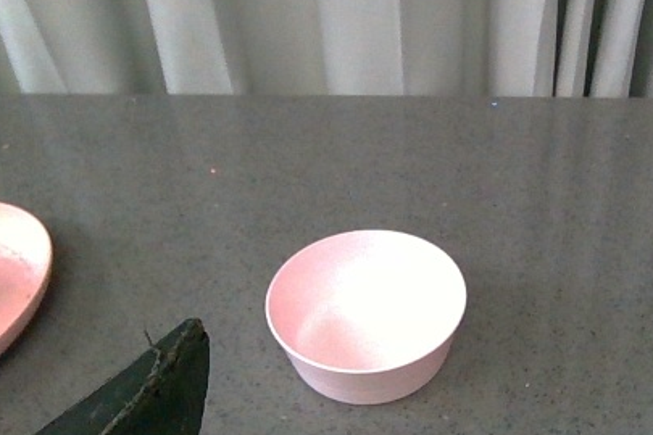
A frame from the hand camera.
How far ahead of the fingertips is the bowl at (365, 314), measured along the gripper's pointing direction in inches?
about 10.2 inches
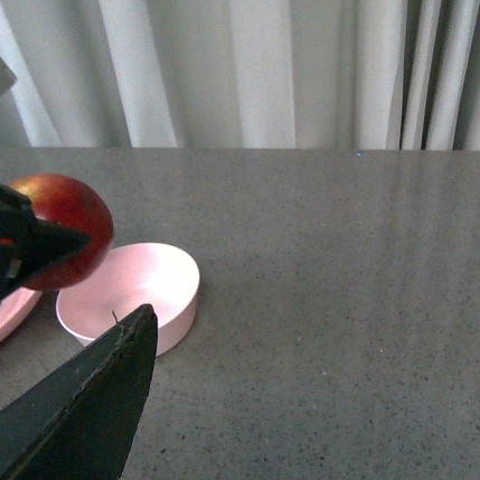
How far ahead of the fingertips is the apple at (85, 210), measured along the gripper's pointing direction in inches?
about 7.6 inches
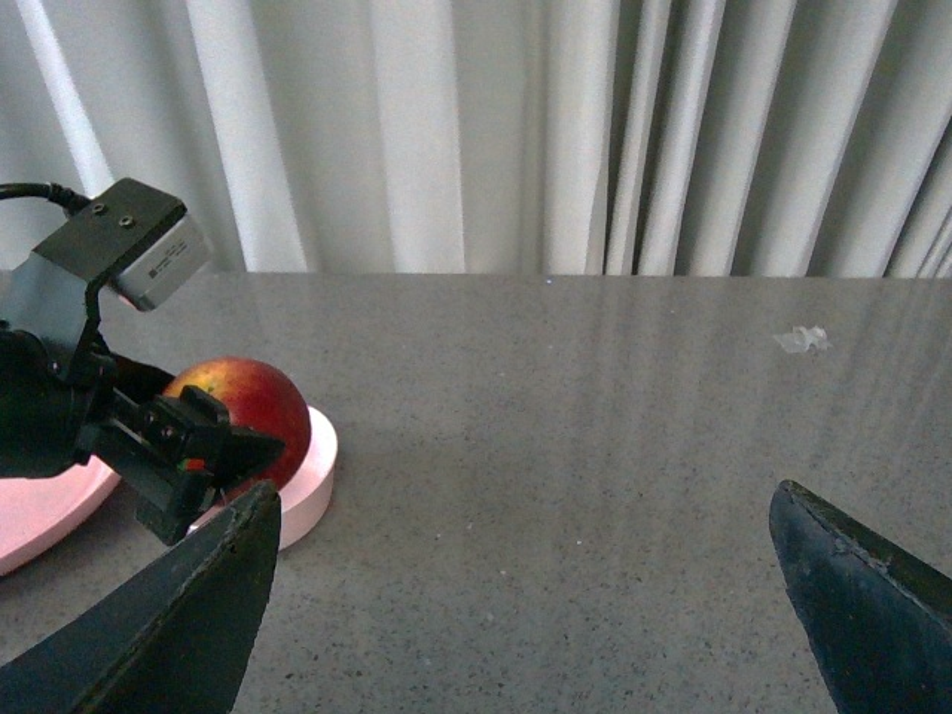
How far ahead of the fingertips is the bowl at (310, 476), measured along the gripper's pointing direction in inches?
about 8.6 inches
